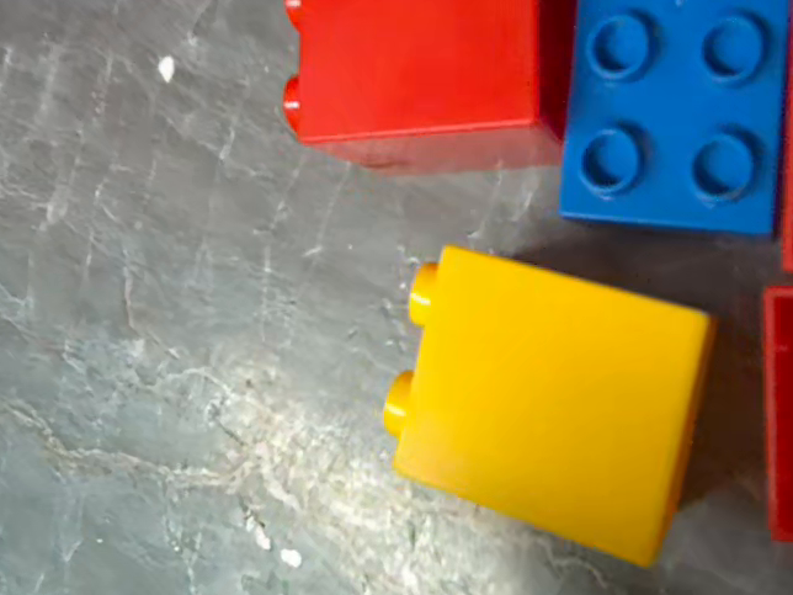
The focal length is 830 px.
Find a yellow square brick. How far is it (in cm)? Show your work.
Location: (557, 402)
Edges: (414, 369), (689, 443)
Apparent span = sqrt((689 - 414)^2 + (443 - 369)^2) = 285 px
Actual span: about 3.9 cm
Distance = focal length * actual span / apparent span = 830 * 3.9 / 285 = 11.4 cm
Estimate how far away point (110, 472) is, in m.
0.169
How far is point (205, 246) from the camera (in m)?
0.167
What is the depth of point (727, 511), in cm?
13.5
